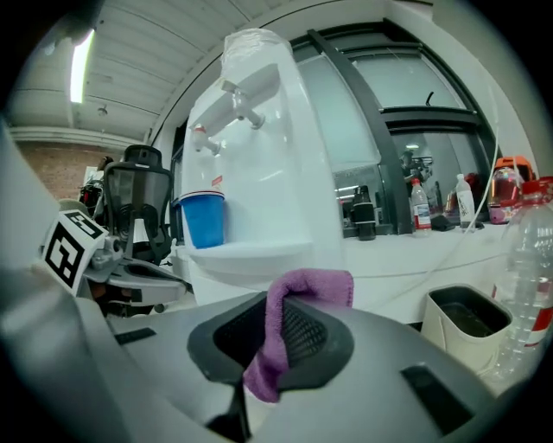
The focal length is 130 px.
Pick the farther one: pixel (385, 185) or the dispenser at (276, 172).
pixel (385, 185)
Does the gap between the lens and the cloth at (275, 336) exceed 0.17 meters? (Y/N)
N
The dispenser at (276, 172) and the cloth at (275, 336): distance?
0.176 meters
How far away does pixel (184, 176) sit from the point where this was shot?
0.246 meters
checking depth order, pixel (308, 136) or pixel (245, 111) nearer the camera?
pixel (308, 136)
